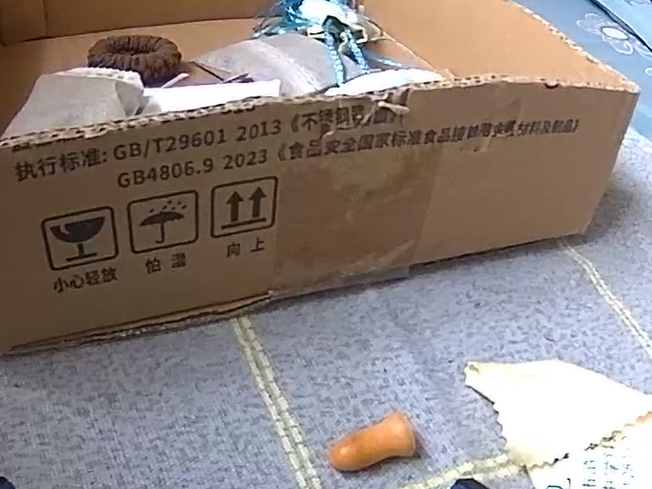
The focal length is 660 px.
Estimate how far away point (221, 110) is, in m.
0.160
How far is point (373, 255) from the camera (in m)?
0.218
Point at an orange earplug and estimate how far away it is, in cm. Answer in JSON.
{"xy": [371, 437], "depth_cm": 17.6}
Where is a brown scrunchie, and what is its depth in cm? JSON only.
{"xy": [136, 55], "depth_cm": 29.3}
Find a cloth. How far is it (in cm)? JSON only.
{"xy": [615, 431], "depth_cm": 17.2}
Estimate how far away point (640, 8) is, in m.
0.811
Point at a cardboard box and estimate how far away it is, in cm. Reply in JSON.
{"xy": [240, 233], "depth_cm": 19.3}
